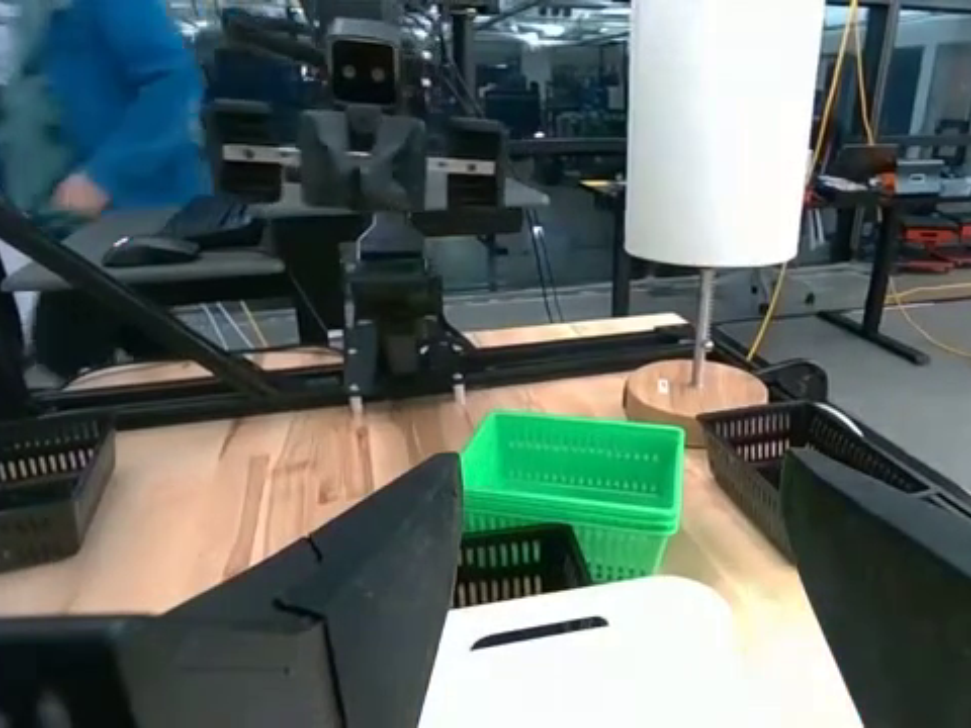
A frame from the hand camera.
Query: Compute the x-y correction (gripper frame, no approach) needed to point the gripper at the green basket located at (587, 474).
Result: The gripper should go 0.5 cm right and 20.2 cm down.
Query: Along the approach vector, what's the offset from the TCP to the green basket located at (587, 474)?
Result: Close to 35.0 cm.
